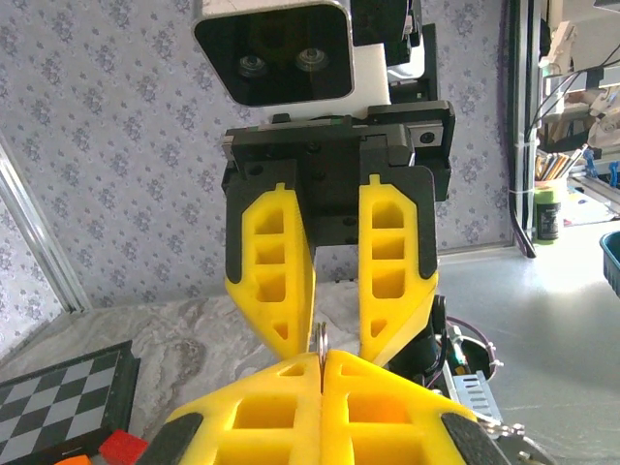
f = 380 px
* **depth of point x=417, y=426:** 61 millimeters.
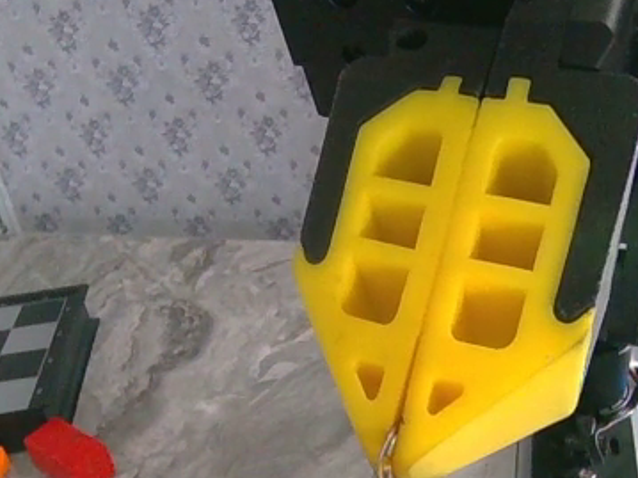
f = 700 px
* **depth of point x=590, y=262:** 104 millimeters.
